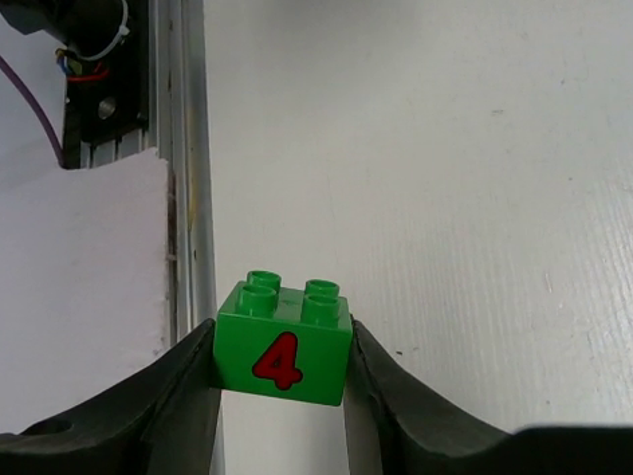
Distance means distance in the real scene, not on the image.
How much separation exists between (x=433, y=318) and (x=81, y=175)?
33.3cm

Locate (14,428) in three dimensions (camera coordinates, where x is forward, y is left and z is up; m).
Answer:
(0.417, 0.251, -0.158)

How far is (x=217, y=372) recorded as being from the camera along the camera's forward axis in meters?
0.123

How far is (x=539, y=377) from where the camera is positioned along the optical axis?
0.265 m

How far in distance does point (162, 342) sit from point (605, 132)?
307 mm

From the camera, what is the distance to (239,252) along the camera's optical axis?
36.7 cm

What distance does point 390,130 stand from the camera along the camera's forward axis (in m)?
0.340

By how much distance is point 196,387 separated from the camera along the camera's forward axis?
0.345 feet

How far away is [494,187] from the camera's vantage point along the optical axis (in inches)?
11.87

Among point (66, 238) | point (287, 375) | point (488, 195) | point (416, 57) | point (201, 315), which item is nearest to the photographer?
point (287, 375)

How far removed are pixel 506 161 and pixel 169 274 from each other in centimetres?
24.2

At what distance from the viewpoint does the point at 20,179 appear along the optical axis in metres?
0.499

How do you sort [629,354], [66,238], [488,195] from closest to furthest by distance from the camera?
[629,354], [488,195], [66,238]

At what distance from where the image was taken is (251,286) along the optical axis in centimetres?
13.2

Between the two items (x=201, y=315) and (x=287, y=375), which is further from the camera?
(x=201, y=315)

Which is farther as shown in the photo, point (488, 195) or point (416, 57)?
point (416, 57)

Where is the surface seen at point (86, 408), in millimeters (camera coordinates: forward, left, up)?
(83, 37, -28)

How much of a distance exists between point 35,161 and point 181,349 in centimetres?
45.7

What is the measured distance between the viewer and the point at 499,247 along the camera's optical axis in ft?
0.956

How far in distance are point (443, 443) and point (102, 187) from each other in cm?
42.9

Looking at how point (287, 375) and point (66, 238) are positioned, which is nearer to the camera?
point (287, 375)

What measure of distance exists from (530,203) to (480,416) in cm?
11.8

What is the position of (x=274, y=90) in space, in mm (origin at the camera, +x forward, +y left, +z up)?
(391, 31, 107)
